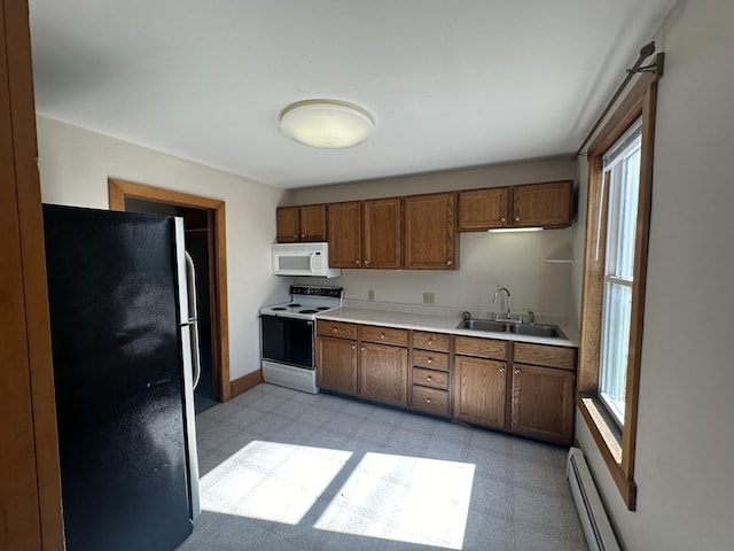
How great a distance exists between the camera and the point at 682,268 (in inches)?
39.0

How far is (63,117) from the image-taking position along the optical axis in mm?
1931

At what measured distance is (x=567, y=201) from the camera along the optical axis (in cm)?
249

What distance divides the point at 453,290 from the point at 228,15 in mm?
2729

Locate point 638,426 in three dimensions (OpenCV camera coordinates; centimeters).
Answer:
(109, 61, 124)

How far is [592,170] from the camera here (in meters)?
2.03

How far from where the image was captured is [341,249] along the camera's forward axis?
342cm

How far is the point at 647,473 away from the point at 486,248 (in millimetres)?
2126

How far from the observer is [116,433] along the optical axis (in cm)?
132

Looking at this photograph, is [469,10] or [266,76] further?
[266,76]

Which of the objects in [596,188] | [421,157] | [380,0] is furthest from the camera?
[421,157]

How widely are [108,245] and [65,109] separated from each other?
1233 millimetres

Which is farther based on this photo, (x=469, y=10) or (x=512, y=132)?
(x=512, y=132)

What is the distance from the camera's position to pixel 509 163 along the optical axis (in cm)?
286

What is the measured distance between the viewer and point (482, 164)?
9.54ft

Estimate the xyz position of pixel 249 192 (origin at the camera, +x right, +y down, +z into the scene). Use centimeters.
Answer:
(-129, -91, 340)

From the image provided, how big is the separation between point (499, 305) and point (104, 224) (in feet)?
9.74

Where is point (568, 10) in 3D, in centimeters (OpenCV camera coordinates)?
(72, -94, 110)

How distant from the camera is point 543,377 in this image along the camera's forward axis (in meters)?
2.37

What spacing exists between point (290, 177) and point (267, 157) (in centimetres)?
65

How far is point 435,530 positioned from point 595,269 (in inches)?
72.8

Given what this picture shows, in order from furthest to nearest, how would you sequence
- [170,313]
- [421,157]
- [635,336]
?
[421,157], [170,313], [635,336]

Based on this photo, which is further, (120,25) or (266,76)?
(266,76)
